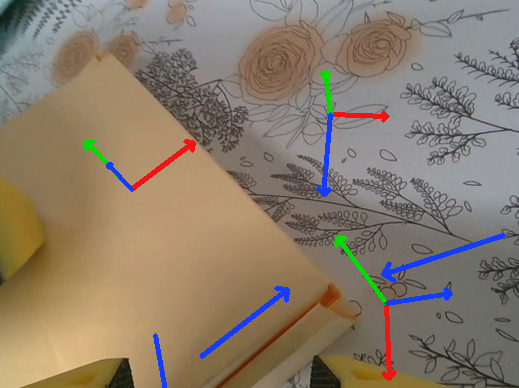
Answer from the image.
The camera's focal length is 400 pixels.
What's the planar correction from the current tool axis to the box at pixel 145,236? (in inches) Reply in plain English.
In the wrist camera view, aligning the jaws with the box at pixel 145,236 takes a move of 1.0 inches to the left and 0.6 inches up.

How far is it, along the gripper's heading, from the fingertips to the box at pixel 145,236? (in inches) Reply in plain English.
Measured along the approach axis, the fingertips are short of the box at pixel 145,236 by 1.8 inches.

